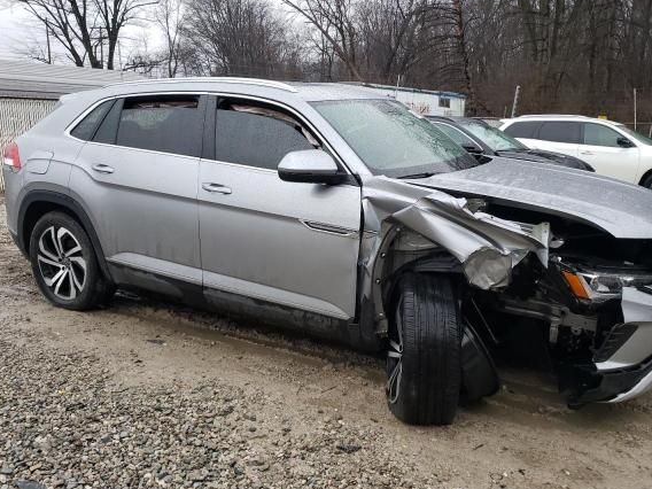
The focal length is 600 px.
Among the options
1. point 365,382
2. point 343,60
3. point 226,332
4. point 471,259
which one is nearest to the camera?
point 471,259

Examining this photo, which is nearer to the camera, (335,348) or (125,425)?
(125,425)

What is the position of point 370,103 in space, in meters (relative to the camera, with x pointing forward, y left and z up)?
(4.16, -0.31, 0.97)

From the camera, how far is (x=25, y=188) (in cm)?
473

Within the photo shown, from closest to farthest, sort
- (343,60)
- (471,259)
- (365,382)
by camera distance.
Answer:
1. (471,259)
2. (365,382)
3. (343,60)

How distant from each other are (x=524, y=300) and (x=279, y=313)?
57.2 inches

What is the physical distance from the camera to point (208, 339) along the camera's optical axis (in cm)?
433

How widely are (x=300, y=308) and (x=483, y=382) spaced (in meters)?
1.14

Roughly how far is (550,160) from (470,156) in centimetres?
487

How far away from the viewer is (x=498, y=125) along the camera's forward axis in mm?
13569

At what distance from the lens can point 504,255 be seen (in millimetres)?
2778

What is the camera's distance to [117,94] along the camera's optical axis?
4.53 meters

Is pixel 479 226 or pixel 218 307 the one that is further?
pixel 218 307

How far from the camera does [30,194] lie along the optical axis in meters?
4.70

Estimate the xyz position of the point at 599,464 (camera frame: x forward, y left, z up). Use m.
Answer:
(2.90, -1.34, -1.07)

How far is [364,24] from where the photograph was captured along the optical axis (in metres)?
40.1

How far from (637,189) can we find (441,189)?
1292mm

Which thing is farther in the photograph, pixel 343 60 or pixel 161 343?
pixel 343 60

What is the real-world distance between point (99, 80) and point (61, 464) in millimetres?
28605

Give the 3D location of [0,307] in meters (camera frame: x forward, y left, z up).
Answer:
(4.96, 2.65, -0.51)

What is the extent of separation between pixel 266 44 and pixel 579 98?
92.1 ft

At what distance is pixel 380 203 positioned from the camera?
310cm

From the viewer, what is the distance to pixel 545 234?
9.25 ft
